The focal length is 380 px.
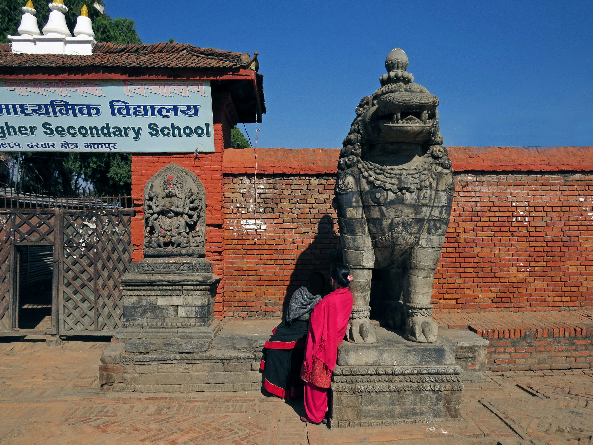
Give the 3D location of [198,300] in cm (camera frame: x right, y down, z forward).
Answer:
(-123, 98, 476)

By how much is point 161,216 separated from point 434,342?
3.65 meters

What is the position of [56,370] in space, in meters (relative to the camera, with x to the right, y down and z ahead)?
(-3.32, 2.05, 5.26)

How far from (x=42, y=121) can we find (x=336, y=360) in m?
5.47

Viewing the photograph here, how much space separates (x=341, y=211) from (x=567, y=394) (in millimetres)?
3356

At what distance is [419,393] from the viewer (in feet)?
12.0

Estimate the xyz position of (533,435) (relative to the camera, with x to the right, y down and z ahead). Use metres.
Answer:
(2.12, 1.91, 3.40)

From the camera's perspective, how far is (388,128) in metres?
3.50

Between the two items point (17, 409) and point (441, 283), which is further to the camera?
point (441, 283)

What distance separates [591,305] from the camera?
585 cm

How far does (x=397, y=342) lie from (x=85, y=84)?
545 cm

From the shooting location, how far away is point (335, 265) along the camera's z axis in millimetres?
4484

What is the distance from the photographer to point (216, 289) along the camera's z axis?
5.31m

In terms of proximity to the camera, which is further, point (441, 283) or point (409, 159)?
point (441, 283)

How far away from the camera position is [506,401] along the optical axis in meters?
4.14

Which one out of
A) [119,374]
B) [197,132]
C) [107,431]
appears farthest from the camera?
[197,132]

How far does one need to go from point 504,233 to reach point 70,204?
736cm

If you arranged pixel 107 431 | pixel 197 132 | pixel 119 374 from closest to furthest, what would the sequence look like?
pixel 107 431, pixel 119 374, pixel 197 132

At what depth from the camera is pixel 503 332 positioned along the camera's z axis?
16.2 feet

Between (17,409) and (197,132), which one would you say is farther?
(197,132)

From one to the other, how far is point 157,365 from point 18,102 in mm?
4393

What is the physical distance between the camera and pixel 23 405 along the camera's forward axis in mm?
4176

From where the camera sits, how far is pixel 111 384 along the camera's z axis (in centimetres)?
453
